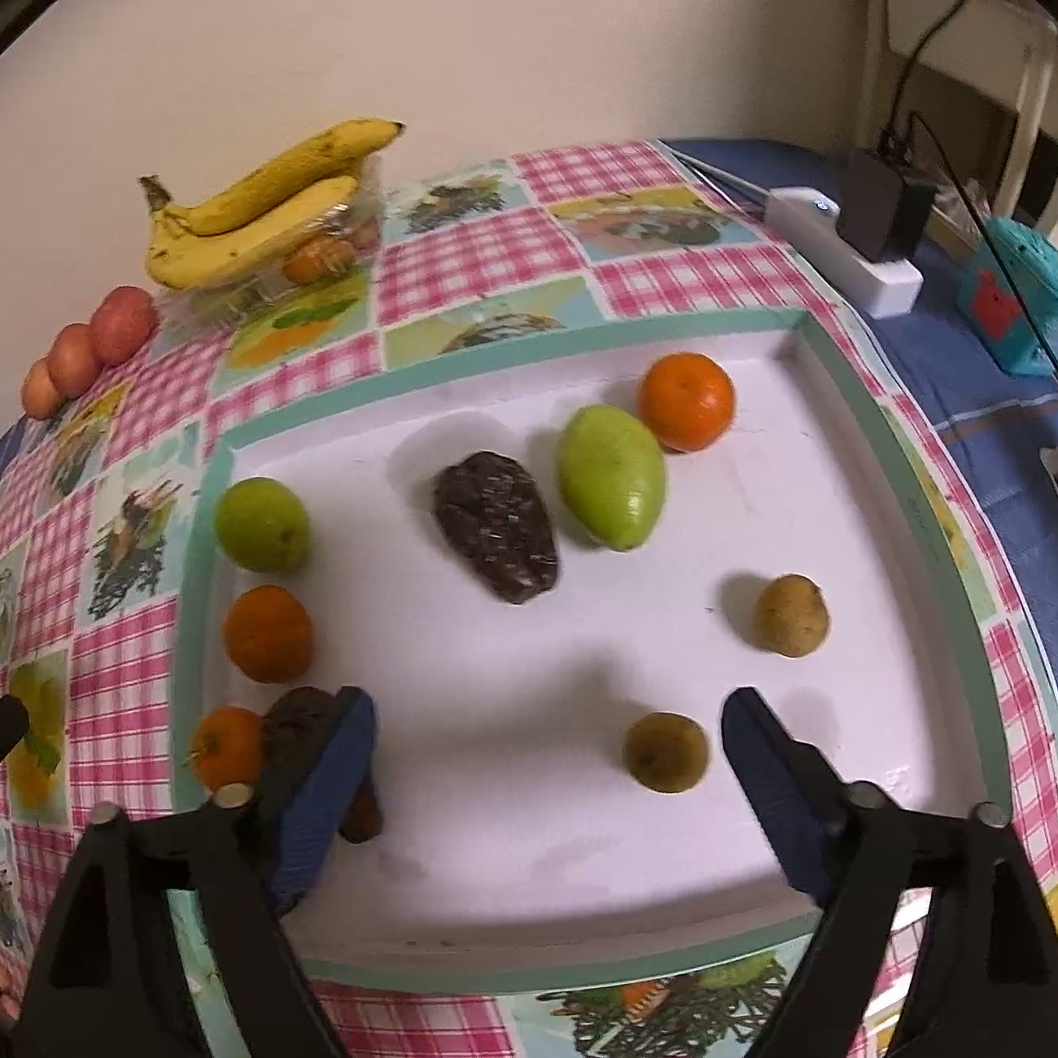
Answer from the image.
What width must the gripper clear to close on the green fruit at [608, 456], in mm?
39 mm.
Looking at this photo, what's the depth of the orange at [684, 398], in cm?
17.2 cm.
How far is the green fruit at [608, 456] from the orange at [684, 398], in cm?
4.2 cm.
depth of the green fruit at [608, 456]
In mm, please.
159 mm.
